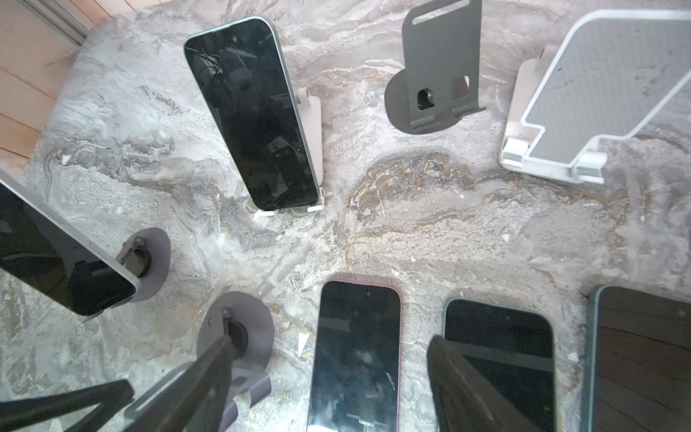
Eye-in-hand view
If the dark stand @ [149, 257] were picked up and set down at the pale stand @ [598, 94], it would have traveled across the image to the right.
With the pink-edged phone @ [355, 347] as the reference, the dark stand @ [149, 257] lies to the left in the picture.
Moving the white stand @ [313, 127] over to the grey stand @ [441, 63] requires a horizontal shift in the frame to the right.
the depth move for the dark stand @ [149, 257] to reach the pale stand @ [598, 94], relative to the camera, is closer
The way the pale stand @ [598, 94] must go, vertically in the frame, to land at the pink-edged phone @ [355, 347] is down.
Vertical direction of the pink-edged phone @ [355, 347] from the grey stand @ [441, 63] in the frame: down
